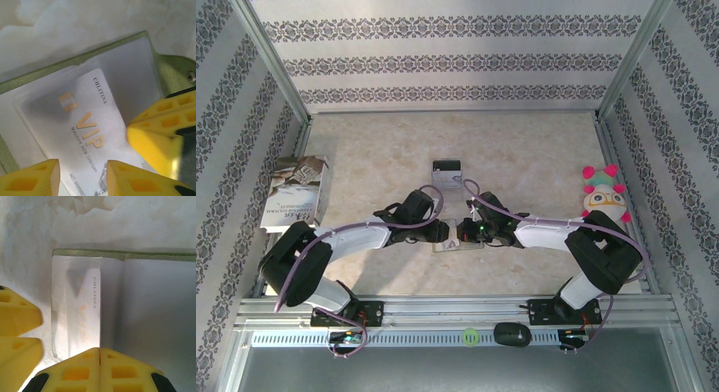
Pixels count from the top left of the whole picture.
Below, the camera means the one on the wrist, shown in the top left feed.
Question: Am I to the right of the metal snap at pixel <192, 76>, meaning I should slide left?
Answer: no

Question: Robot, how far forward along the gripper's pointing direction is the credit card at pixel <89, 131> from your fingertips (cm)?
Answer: To be level with the credit card at pixel <89, 131>, the gripper must still advance 2.6 cm.

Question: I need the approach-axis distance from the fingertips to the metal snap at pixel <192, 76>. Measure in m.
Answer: The remaining forward travel before the fingers are even with the metal snap at pixel <192, 76> is 0.110 m.

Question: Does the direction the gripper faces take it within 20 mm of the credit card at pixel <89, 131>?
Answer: yes

